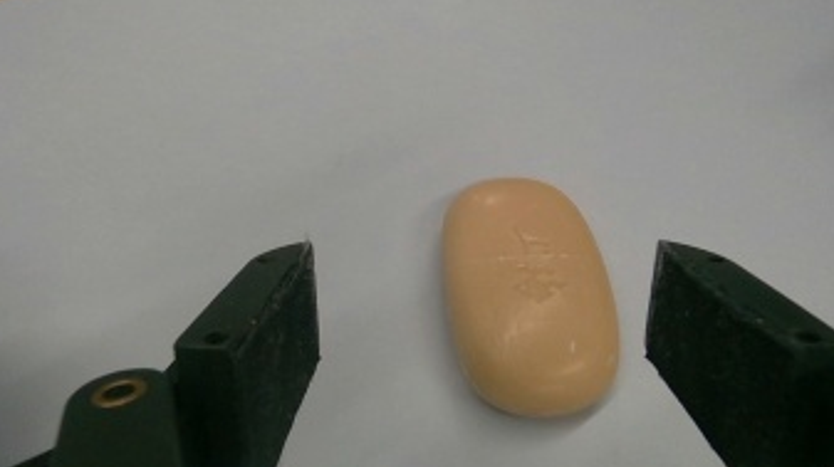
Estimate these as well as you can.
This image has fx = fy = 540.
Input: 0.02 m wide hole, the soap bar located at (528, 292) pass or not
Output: no
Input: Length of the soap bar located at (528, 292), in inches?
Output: 3.5 in
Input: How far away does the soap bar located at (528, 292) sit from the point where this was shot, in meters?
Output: 0.177 m
